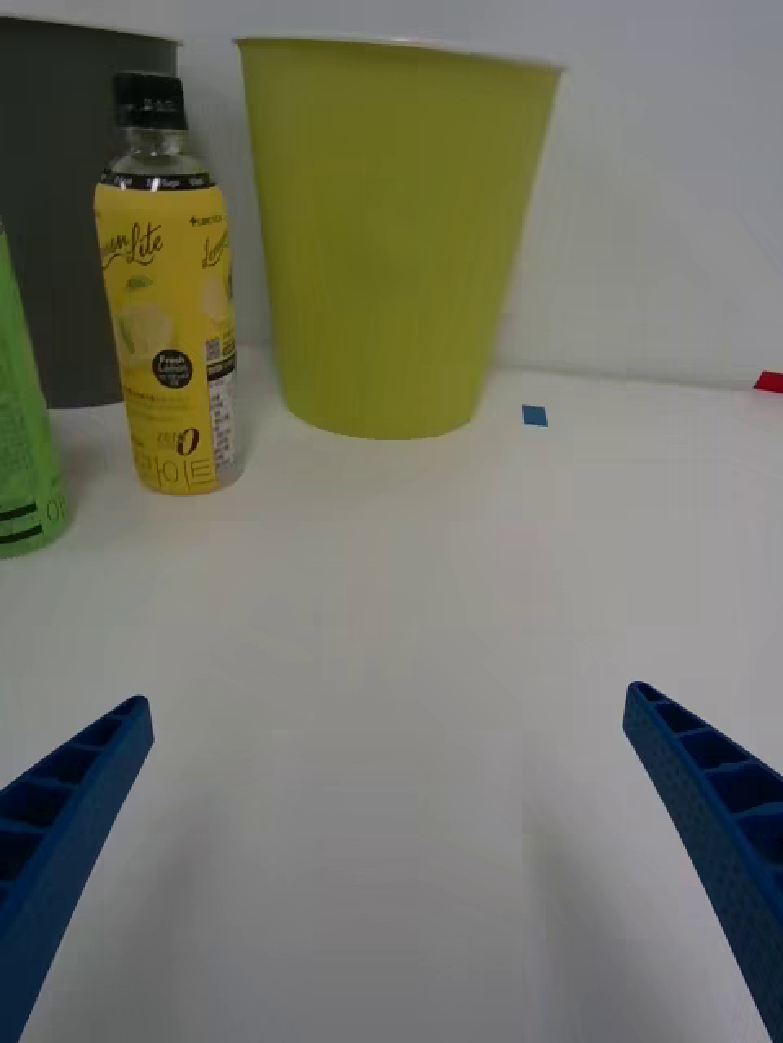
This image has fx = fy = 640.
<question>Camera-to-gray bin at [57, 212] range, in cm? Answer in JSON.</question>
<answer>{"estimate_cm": 39.2}</answer>
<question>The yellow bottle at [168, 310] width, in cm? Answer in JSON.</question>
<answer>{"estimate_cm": 6.2}</answer>
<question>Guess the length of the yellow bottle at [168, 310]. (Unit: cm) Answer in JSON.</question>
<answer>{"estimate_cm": 20.5}</answer>
